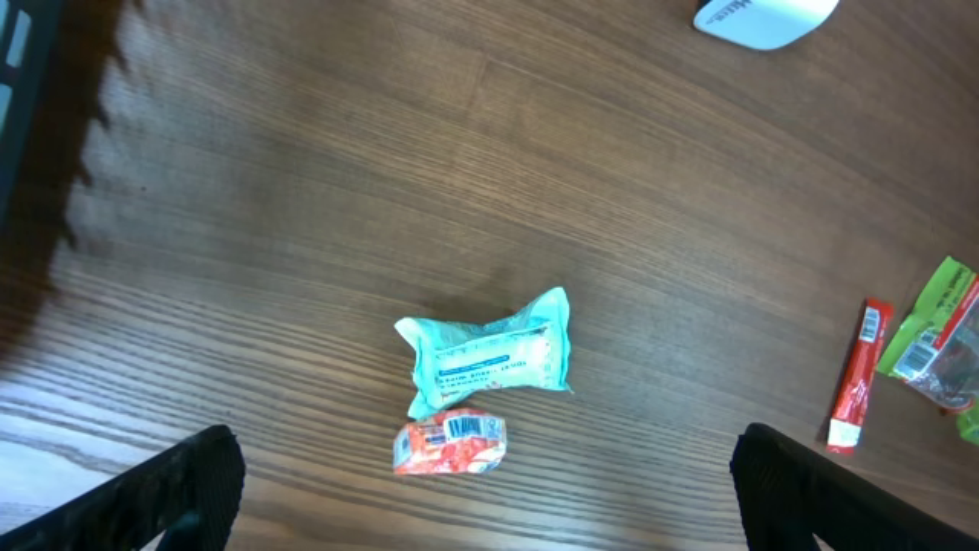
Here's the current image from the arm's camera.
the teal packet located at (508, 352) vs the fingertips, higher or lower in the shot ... higher
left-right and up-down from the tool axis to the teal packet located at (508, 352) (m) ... right by 0.01, down by 0.12
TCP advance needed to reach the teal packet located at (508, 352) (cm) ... 21
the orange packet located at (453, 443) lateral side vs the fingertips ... left
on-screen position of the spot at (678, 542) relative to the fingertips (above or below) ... below
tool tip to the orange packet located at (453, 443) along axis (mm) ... 177
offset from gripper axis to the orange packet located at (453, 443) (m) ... left by 0.03, down by 0.17
